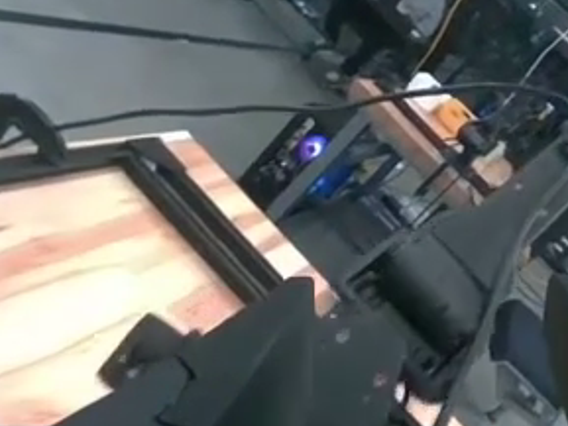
Q1. Pixel <547, 415> from pixel <510, 332>, distance (m)?
A1. 0.32m.

Q2. Farther one, pixel <547, 415> or pixel <79, 52>?
A2. Pixel <79, 52>.

Q3. Checking: how far is pixel <85, 103> from my camera right now (m)?
A3. 2.55m.

Q4. What's the depth of pixel <69, 32> in this frame (m)?
A4. 2.85m.

Q5. For pixel <118, 40> and pixel <510, 332>, which is farther from the camera?
A5. Pixel <118, 40>.

